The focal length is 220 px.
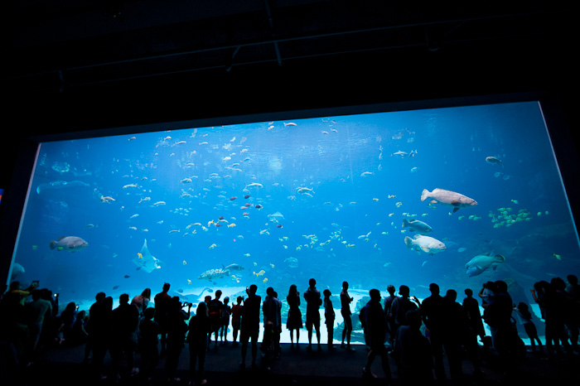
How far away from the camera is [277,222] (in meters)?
55.8

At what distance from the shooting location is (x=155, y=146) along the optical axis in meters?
43.7

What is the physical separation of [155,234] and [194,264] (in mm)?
19498

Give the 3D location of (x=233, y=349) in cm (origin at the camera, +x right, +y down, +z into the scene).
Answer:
(-138, 380, 534)

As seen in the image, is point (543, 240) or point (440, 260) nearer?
point (543, 240)

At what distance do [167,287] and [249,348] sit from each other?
2627 millimetres

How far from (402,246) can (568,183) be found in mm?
52808

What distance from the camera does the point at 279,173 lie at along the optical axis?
54062 mm

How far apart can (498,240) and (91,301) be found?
58.2 m

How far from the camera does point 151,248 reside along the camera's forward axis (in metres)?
74.9

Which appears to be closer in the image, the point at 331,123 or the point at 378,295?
the point at 378,295

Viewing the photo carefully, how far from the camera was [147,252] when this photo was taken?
2817 cm

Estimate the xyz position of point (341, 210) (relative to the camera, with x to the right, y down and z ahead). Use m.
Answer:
(13.89, 4.78, 59.12)

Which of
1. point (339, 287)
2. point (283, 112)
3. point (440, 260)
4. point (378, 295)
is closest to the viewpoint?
point (378, 295)

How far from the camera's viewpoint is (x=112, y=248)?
7156cm

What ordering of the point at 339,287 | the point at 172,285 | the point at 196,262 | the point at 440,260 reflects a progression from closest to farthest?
the point at 339,287
the point at 440,260
the point at 172,285
the point at 196,262

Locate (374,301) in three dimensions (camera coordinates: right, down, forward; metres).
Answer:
(1.49, 1.92, 3.91)

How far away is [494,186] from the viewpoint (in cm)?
4322

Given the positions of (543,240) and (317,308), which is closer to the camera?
(317,308)

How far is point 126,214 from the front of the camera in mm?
71875

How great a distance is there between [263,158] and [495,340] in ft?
134

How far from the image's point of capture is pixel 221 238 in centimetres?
7212

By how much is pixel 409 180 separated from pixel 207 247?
6603cm
